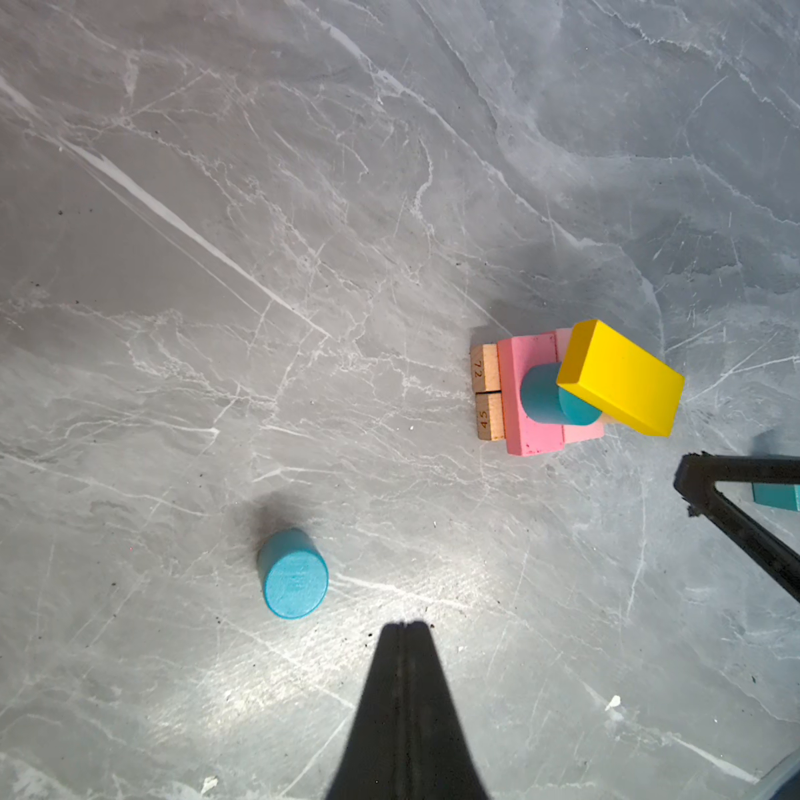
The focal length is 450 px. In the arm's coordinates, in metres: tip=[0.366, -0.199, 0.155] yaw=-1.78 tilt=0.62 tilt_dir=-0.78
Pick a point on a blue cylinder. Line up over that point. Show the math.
Blue cylinder: at (291, 562)
Going straight down, the gripper lands at: (298, 515)
Error right in the picture ≈ -0.007 m
Error up in the picture ≈ -0.013 m
Picture right, in the arm's axes = (cos(yaw), sin(yaw)) = (cos(-1.78), sin(-1.78)) = (-0.208, -0.978)
Picture up, in the arm's axes = (-sin(yaw), cos(yaw)) = (0.978, -0.208)
Move = error right * picture right + error up * picture up = -0.007 * (-0.208, -0.978) + (-0.013) * (0.978, -0.208) = (-0.011, 0.010) m
Goal = tip + move = (0.366, -0.199) + (-0.011, 0.010) = (0.355, -0.189) m
Length of the move = sqrt((-0.011)^2 + 0.010^2) = 0.015 m
Lined up to begin with (within 0.02 m)? 0.015 < 0.02, so yes
